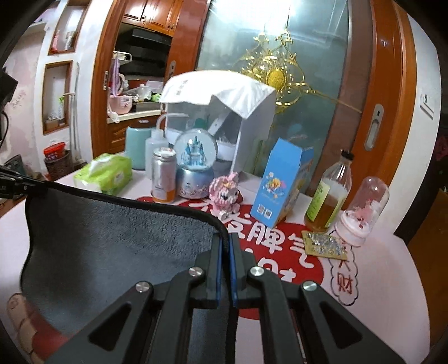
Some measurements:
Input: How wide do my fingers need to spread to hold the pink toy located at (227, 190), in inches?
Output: 2.6 inches
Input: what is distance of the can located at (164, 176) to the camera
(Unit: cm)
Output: 32.3 centimeters
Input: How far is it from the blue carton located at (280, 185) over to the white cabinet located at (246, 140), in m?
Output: 0.189 meters
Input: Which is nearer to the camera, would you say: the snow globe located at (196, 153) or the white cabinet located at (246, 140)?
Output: The snow globe
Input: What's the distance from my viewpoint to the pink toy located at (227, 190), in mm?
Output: 329 millimeters
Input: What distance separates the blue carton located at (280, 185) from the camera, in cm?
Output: 30.7 centimeters
